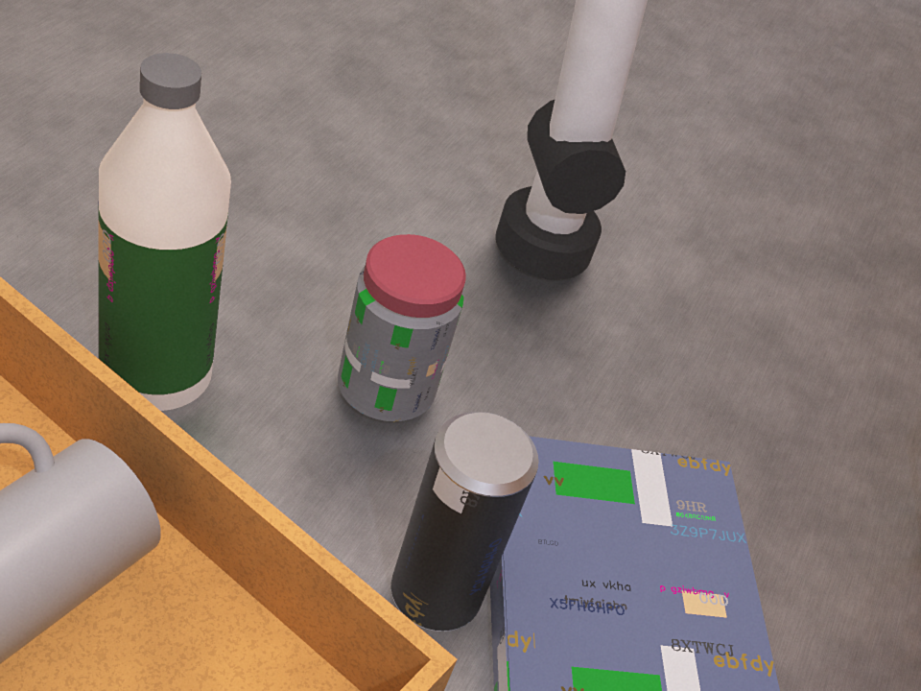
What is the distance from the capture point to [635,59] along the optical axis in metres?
1.149

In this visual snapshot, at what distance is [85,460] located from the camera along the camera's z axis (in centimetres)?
61.3

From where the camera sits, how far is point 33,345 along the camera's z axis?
67.8 centimetres

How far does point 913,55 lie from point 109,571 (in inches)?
40.62

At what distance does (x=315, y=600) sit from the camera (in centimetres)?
61.6

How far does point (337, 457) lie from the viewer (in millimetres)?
741

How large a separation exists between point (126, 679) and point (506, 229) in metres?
0.430

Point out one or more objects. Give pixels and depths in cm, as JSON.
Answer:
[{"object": "jar", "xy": [401, 327], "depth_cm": 70.3}, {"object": "bottle", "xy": [162, 240], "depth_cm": 63.8}]

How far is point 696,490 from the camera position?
0.745m

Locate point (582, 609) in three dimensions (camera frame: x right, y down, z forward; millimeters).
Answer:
(68, 146, 666)

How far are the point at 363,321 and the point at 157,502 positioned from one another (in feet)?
0.516

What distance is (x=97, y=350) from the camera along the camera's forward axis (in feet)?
2.489

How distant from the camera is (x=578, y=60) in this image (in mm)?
784

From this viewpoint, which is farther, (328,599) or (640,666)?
(640,666)

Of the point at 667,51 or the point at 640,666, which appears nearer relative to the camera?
the point at 640,666

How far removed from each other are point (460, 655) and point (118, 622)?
0.184m

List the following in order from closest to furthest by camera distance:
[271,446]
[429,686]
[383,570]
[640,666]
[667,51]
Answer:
1. [429,686]
2. [640,666]
3. [383,570]
4. [271,446]
5. [667,51]

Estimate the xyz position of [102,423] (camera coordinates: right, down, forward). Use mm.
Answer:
(-200, 44, 671)
